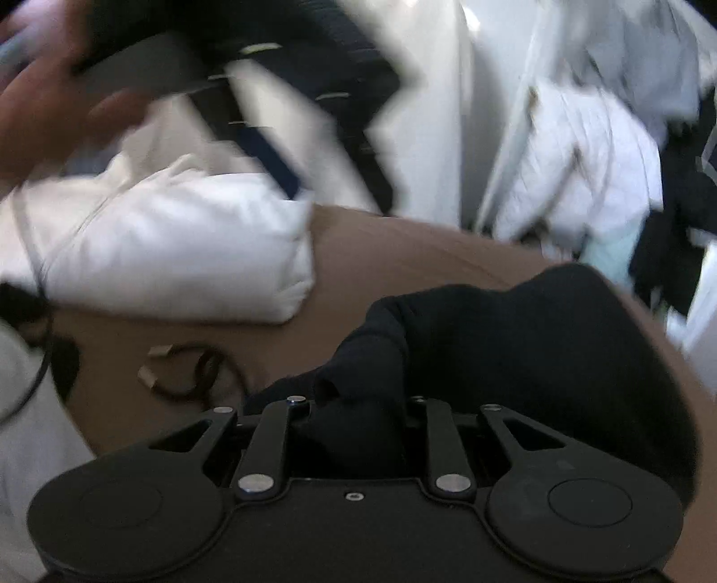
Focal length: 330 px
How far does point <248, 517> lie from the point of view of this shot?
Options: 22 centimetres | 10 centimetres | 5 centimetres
5 centimetres
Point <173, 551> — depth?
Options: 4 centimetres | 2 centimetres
4 centimetres
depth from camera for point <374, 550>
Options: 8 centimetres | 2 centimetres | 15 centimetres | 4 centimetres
4 centimetres
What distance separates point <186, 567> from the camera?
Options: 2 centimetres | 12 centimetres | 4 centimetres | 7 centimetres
4 centimetres
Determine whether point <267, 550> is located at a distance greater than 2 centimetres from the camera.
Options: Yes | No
Yes
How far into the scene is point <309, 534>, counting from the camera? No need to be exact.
5 centimetres
